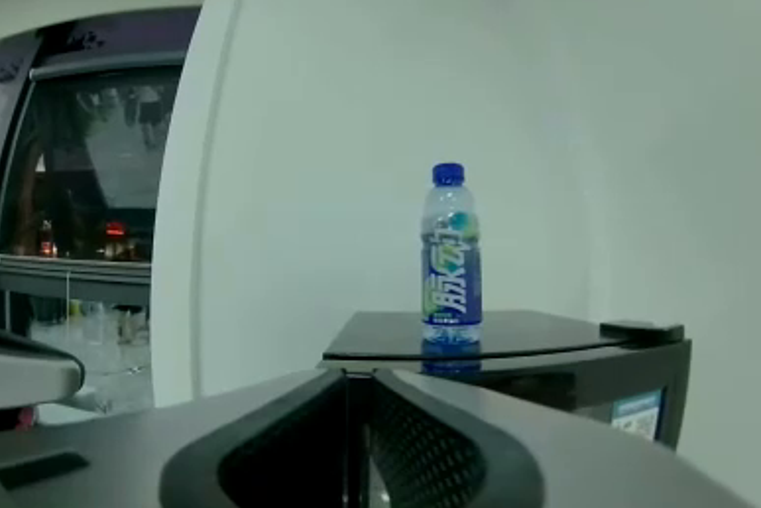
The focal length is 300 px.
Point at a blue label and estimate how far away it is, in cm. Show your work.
Position in the image: (451, 251)
Opposite edges: (452, 215), (452, 323)
Size in the image = 323 - 215 = 108 px
Actual size ≈ 11.9 cm
Distance from the camera = focal length · actual size / size in the image = 300 · 11.9 / 108 = 33.1 cm
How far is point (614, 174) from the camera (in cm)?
61.0
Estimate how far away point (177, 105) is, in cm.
61.9
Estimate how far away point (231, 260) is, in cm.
60.6
